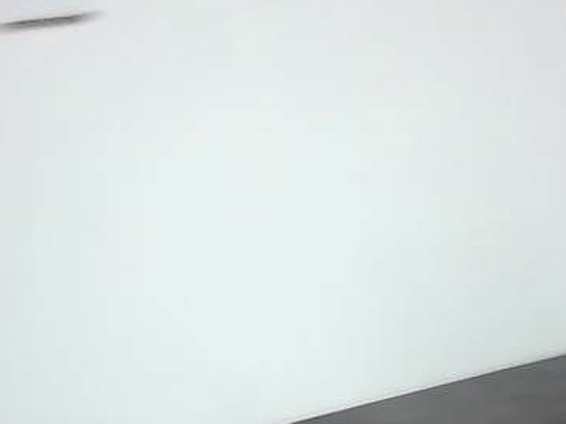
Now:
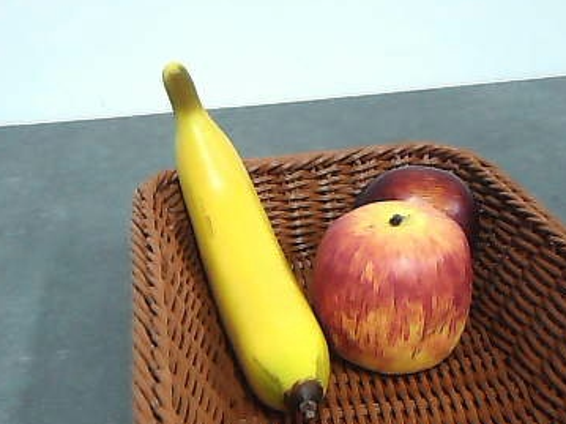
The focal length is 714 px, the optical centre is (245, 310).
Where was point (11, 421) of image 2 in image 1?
out of view
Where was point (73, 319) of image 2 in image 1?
out of view
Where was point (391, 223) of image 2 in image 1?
out of view
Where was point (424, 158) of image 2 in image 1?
out of view
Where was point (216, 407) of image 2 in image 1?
out of view
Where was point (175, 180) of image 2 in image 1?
out of view
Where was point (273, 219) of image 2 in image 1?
out of view
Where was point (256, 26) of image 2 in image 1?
[173, 392]
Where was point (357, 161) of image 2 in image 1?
out of view
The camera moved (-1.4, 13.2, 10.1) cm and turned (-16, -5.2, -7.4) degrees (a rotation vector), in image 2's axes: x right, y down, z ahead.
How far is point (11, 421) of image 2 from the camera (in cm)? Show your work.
Same point in image 1: out of view, so can't triangulate
Depth by eye ≈ 32.2 cm
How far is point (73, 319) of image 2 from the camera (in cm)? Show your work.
Same point in image 1: out of view, so can't triangulate
Depth by eye ≈ 39.2 cm
